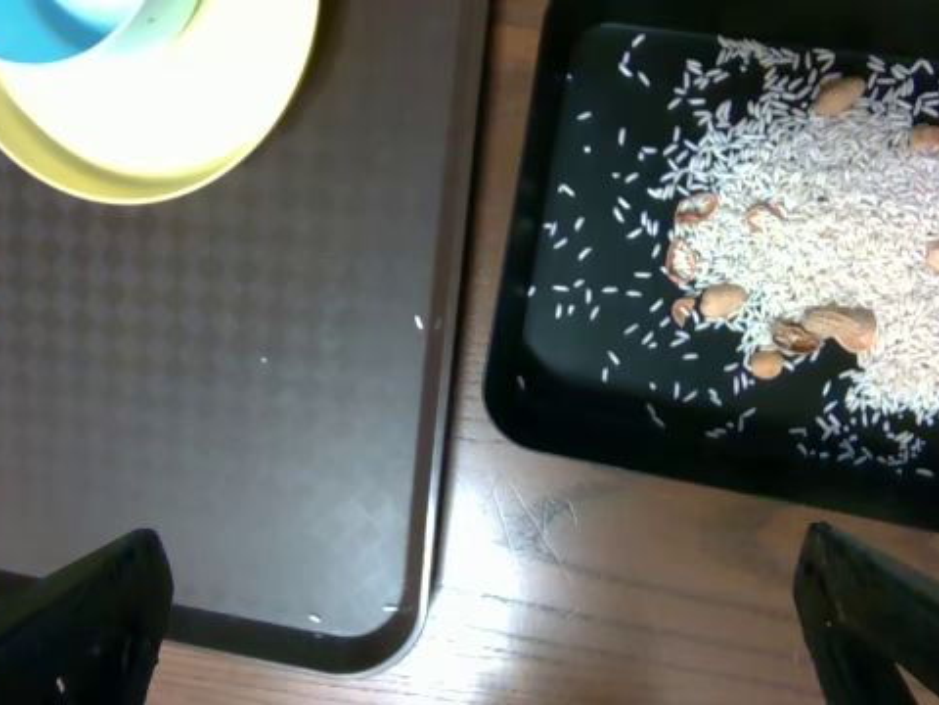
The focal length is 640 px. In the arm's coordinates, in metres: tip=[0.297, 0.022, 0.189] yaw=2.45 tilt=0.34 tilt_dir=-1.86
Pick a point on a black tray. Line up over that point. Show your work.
Black tray: at (578, 418)
Going straight down, the gripper lands at: (531, 375)
Gap right in the image ≈ 0.022 m
Gap up in the image ≈ -0.018 m
Image right, in the arm's axes = (cos(yaw), sin(yaw)) = (cos(2.45), sin(2.45)) = (-0.770, 0.638)
Image up, in the arm's axes = (-sin(yaw), cos(yaw)) = (-0.638, -0.770)
Move = gap right · image right + gap up · image up = 0.022 · (-0.770, 0.638) + (-0.018) · (-0.638, -0.770) = (-0.005, 0.028) m
Target = tip + move = (0.297, 0.022) + (-0.005, 0.028) = (0.292, 0.050) m
Length of the move = √((-0.005)² + 0.028²) = 0.028 m
Lined up before moving (within 0.02 m)? 0.028 ≥ 0.02, so no
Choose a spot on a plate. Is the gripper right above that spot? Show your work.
Plate: at (126, 126)
Going straight down, the gripper lands at: (531, 375)
Gap right in the image ≈ -0.193 m
Gap up in the image ≈ 0.115 m
Image right, in the arm's axes = (cos(yaw), sin(yaw)) = (cos(2.45), sin(2.45)) = (-0.770, 0.638)
Image up, in the arm's axes = (-sin(yaw), cos(yaw)) = (-0.638, -0.770)
Move = gap right · image right + gap up · image up = -0.193 · (-0.770, 0.638) + 0.115 · (-0.638, -0.770) = (0.075, -0.212) m
Target = tip + move = (0.297, 0.022) + (0.075, -0.212) = (0.372, -0.190) m
Length of the move = √(0.075² + (-0.212)²) = 0.225 m
Lined up (within 0.02 m)? 0.225 ≥ 0.02, so no
